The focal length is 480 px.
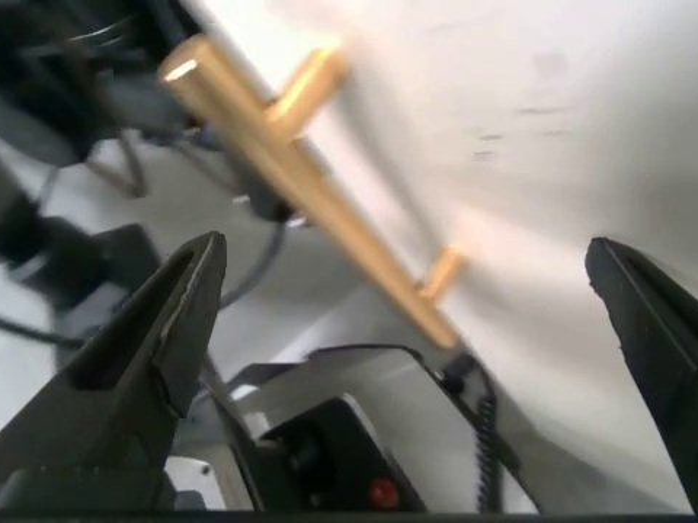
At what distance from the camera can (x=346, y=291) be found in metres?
0.962

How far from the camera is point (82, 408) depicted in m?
0.078

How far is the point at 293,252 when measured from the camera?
2.791ft

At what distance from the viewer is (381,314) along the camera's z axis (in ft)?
2.987

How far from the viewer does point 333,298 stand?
3.154 ft

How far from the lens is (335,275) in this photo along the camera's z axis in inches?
36.32

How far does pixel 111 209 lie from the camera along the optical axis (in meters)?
0.720
